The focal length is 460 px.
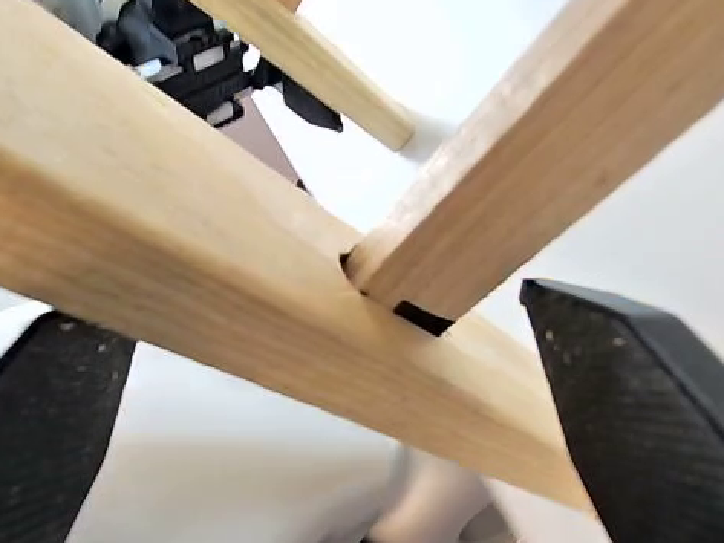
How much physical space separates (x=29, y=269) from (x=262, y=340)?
0.109 feet

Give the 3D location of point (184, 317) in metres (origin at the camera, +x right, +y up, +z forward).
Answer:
(-0.026, -0.007, 0.069)

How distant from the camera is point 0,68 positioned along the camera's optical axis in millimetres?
65

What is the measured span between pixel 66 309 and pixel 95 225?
1.5 cm

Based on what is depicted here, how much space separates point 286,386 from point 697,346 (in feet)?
0.203

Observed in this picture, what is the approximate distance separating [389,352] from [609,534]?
0.140 feet

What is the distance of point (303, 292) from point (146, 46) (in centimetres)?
28.0

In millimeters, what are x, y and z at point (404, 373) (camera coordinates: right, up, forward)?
(8, -19, 86)

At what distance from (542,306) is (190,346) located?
6.3 centimetres

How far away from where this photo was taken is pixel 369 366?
82 mm

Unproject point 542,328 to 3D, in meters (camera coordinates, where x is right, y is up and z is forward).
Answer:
(0.034, -0.011, 0.089)

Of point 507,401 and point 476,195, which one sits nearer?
point 476,195

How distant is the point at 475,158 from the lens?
71mm

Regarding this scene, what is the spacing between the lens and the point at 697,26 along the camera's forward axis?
0.061 metres

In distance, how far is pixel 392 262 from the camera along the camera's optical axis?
8.0 centimetres

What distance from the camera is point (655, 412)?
0.203 feet

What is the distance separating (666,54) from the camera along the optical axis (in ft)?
0.206

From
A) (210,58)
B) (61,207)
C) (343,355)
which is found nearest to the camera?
(61,207)

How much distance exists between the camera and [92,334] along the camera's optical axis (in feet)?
0.244

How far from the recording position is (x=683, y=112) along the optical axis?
6.9 centimetres

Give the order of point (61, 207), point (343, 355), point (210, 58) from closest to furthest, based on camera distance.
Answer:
1. point (61, 207)
2. point (343, 355)
3. point (210, 58)

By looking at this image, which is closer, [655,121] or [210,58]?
[655,121]

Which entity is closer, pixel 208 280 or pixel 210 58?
pixel 208 280
